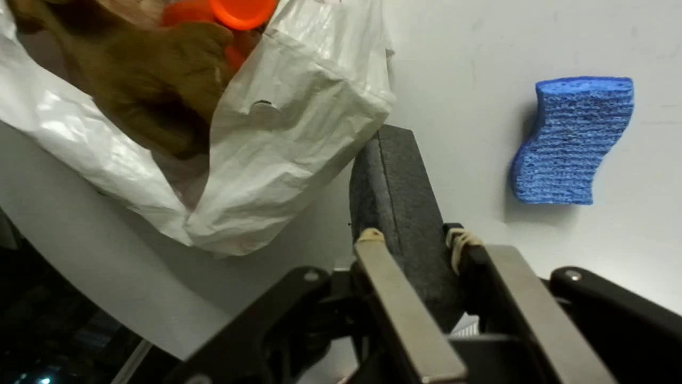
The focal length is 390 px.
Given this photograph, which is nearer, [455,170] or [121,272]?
[455,170]

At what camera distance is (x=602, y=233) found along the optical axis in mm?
380

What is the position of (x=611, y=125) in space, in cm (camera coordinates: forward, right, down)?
(29.9, 20.5, -5.3)

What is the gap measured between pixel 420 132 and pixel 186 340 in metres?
0.550

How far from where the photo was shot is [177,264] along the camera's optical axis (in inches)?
21.77

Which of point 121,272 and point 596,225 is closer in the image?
point 596,225

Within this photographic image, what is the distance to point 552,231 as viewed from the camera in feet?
1.275

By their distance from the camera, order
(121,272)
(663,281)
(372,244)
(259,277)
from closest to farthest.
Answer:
(372,244) → (663,281) → (259,277) → (121,272)

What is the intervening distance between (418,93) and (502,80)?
68 millimetres

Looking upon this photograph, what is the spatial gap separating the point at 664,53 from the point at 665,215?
0.153 metres

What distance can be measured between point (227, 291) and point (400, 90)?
1.261 ft

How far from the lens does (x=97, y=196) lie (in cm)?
51.5

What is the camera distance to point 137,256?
0.564 meters

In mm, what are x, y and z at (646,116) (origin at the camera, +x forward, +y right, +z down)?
(313, 243, -62)

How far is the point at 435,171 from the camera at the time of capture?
379 millimetres

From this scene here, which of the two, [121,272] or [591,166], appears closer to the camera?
[591,166]

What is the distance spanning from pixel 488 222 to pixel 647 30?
200 millimetres

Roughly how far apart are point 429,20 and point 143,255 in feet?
1.610

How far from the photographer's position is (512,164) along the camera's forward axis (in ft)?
1.148

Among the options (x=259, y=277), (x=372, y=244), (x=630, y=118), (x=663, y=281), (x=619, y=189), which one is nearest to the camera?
(x=372, y=244)

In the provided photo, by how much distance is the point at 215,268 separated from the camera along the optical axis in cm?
53.7

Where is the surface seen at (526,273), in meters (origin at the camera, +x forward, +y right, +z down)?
(0.109, 0.051, 0.022)

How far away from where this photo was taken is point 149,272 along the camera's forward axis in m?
0.579
